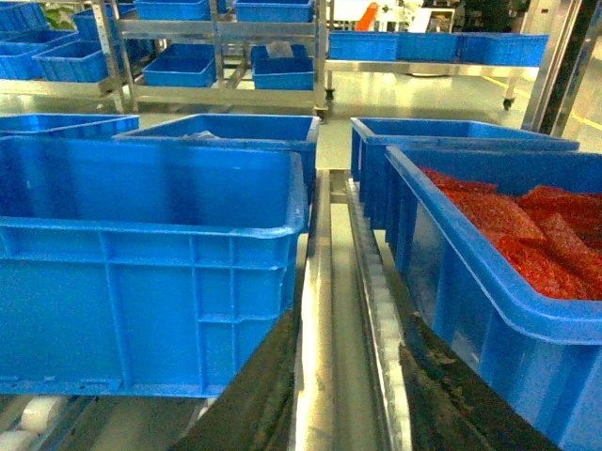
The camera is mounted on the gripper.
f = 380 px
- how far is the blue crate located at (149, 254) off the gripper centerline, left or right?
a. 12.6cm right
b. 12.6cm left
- b. 12.6cm left
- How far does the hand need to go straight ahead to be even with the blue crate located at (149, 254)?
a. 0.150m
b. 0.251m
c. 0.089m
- a. 0.150m
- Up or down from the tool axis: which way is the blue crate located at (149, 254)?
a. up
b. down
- b. down
